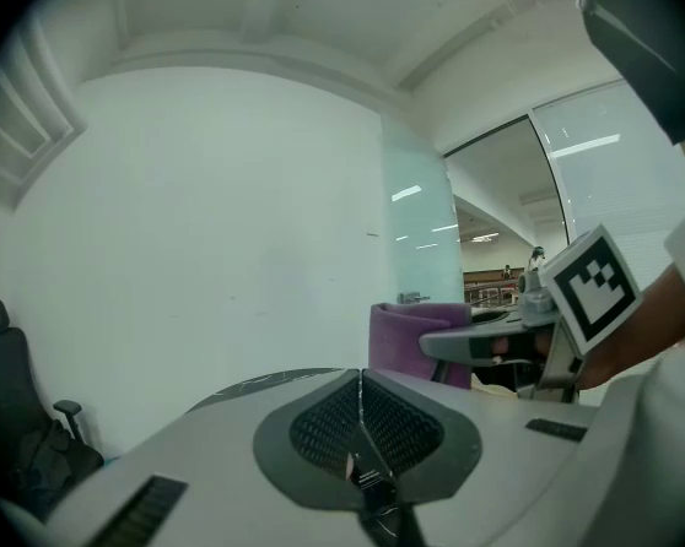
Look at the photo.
Tell me how far into the scene pixel (381, 225) sits, measured from the camera. Give it in metres. Answer: 1.13
Depth-wise, which is further back, pixel (470, 271) or pixel (470, 185)? Answer: pixel (470, 271)
Pixel (508, 162) further away than pixel (298, 152)? Yes or no? Answer: yes
Tell me which of pixel (363, 263) and pixel (430, 255) is more distant from the lens. Answer: pixel (430, 255)
How much is the distance from pixel (381, 225) to pixel (298, 152), in metres? Answer: 0.64
